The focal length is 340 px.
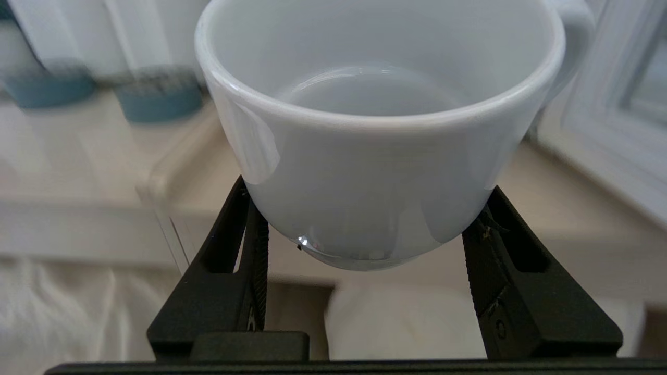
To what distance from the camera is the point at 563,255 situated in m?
0.311

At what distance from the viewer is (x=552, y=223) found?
0.303m

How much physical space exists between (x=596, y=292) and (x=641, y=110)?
7.13 inches

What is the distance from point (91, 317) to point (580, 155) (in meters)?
0.824

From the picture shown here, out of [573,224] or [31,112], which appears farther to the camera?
[31,112]

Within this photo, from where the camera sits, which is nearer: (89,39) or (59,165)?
(59,165)

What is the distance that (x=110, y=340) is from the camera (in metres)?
0.638

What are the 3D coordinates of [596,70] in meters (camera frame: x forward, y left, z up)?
(0.329, -0.257, 0.115)

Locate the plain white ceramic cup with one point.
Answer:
(375, 156)

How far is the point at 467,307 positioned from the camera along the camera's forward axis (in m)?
0.521

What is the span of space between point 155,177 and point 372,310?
38.5cm

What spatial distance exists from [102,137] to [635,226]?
615 mm

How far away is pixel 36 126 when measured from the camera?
50.1cm

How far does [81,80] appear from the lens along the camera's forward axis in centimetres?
57.5

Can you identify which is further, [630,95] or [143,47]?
[143,47]

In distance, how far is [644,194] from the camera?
0.923 feet

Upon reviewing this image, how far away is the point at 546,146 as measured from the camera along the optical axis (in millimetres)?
393

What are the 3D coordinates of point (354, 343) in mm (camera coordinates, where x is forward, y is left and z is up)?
(582, -34, -270)
